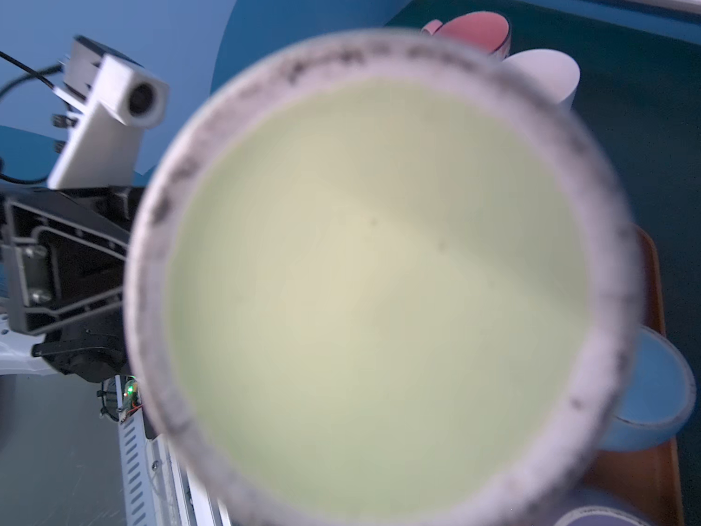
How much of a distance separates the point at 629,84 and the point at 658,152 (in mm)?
100

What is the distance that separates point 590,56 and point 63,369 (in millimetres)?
744

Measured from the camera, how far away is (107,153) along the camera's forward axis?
18.5cm

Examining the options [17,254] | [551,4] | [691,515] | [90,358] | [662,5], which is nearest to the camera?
[17,254]

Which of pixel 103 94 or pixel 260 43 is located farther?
pixel 260 43

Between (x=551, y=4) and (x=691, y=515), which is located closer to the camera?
(x=691, y=515)

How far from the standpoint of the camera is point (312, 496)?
0.111 metres

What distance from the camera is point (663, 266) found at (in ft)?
0.993

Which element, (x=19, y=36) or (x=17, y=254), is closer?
(x=17, y=254)

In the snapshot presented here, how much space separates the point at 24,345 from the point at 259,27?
54.5 cm

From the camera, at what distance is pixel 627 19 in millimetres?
411

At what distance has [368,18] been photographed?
607mm

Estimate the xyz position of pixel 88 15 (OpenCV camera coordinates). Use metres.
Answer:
(-0.374, -0.329, 0.400)

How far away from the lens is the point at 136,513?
1.246ft

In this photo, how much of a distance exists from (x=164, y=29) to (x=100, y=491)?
0.621m

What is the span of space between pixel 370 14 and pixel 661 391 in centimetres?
69.1

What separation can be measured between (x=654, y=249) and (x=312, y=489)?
0.364m

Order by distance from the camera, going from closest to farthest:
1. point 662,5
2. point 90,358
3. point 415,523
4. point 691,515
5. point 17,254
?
point 415,523 → point 17,254 → point 691,515 → point 90,358 → point 662,5

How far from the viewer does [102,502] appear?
1.314 ft

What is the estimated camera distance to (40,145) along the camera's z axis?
0.467 meters

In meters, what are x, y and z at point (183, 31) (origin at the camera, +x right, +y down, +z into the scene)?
(-0.272, -0.352, 0.469)

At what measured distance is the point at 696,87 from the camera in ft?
1.155

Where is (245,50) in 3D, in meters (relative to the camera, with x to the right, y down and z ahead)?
(-0.189, -0.360, 0.529)
